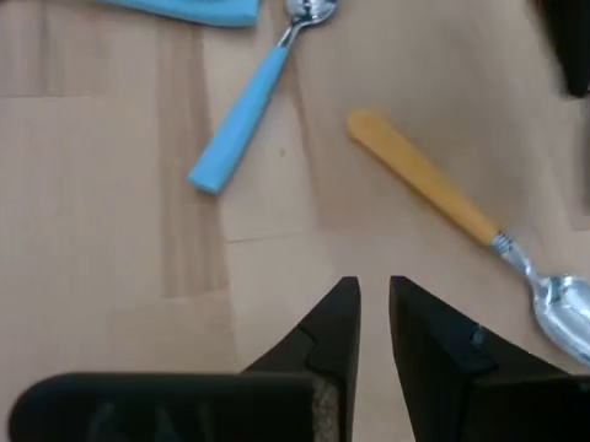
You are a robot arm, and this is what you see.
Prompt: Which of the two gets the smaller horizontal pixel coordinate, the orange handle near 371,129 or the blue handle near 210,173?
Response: the blue handle

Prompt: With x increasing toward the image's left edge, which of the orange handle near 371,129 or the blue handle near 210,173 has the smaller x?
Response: the orange handle

